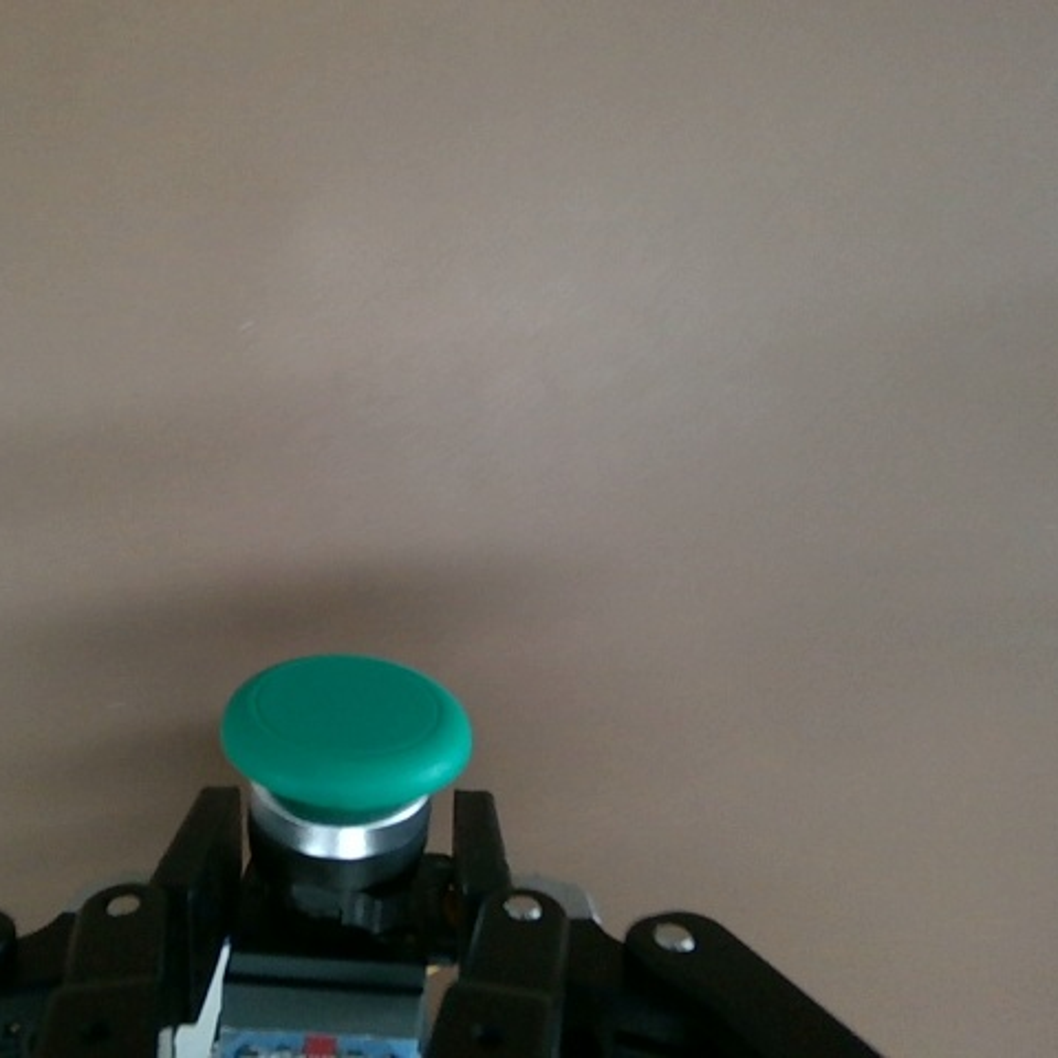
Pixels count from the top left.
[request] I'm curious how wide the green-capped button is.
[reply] About 3.8 centimeters
